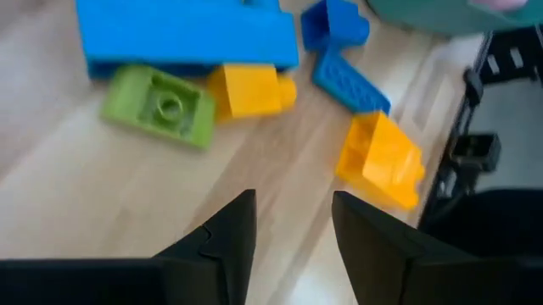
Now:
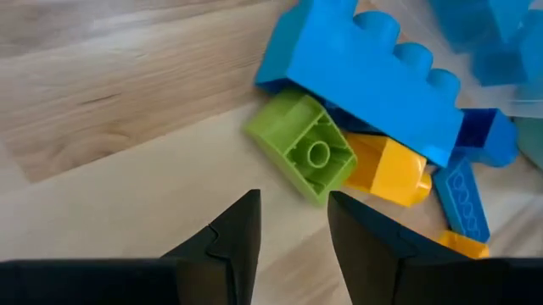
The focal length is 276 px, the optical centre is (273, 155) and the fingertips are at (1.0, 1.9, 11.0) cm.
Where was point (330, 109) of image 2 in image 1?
[162, 66]
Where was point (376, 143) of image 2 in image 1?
[220, 75]
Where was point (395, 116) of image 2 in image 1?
[222, 46]
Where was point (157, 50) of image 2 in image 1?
out of view
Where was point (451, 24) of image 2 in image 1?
out of view
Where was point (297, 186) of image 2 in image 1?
[179, 144]
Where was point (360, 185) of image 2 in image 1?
[227, 115]
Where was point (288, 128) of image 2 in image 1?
[133, 98]
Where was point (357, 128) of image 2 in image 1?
[203, 70]
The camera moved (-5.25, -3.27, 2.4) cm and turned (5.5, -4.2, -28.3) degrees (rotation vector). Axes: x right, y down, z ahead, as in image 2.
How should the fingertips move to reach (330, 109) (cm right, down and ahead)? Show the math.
Same point in image 1: (162, 66)
Lens distortion: small
With the camera's turn undone = (162, 66) rotated by (-5.5, 4.2, 28.3) degrees = (233, 60)
Shift in x = 233 − 330 = -97 px
Pixels from centre = 233 − 273 = -40 px
Depth = (focal length × move right − pixels from centre × move ahead) ÷ shift = (276 × (-5.25) − (-40) × 2.4) ÷ (-97) = (-1449 − (-96)) ÷ (-97) = -1353 ÷ (-97) = 13.9 cm
Right of the camera = (x − centre x) × depth ÷ focal length = (330 − 273) × 13.9 ÷ 276 = 2.9 cm
Down from the camera = (y − centre y) × depth ÷ focal length = (109 − 155) × 13.9 ÷ 276 = -2.3 cm
From the fingertips = (right, down, depth) − fingertips = (2.9, -2.3, 13.9) − (1.0, 1.9, 11.0) = (1.9, -4.2, 2.9) cm
Would the fingertips close on that exact spot? no
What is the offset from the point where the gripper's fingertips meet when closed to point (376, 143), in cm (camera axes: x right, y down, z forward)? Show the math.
Same point in image 1: (220, 75)
Lens distortion: small
With the camera's turn undone = (220, 75) rotated by (-5.5, 4.2, 28.3) degrees = (277, 92)
Shift in x = 277 − 376 = -99 px
Pixels from centre = 277 − 273 = 4 px
Depth = (focal length × move right − pixels from centre × move ahead) ÷ shift = (276 × (-5.25) − 4 × 2.4) ÷ (-99) = (-1449 − 9.6) ÷ (-99) = -1458.6 ÷ (-99) = 14.7 cm
Right of the camera = (x − centre x) × depth ÷ focal length = (376 − 273) × 14.7 ÷ 276 = 5.5 cm
Down from the camera = (y − centre y) × depth ÷ focal length = (143 − 155) × 14.7 ÷ 276 = -0.6 cm
From the fingertips = (right, down, depth) − fingertips = (5.5, -0.6, 14.7) − (1.0, 1.9, 11.0) = (4.5, -2.5, 3.7) cm
Would the fingertips close on that exact spot? no
